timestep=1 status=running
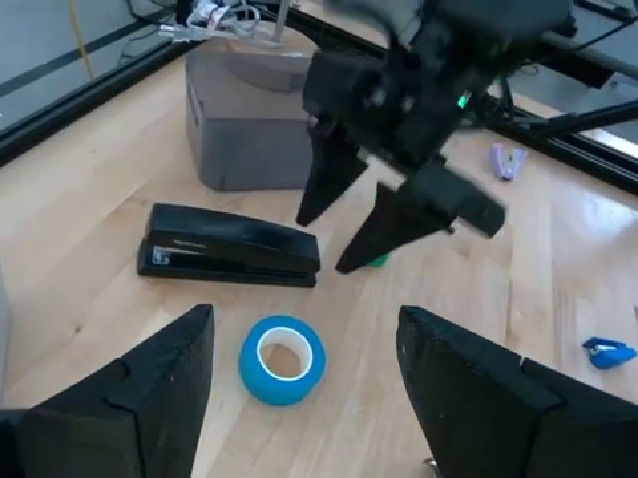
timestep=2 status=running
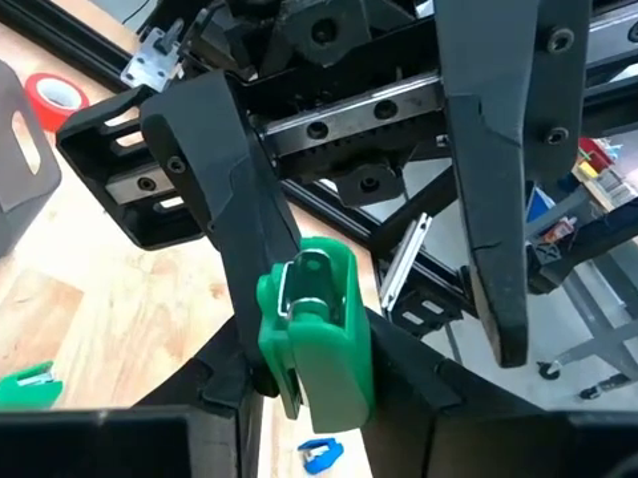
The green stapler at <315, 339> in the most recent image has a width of 2.1 cm.
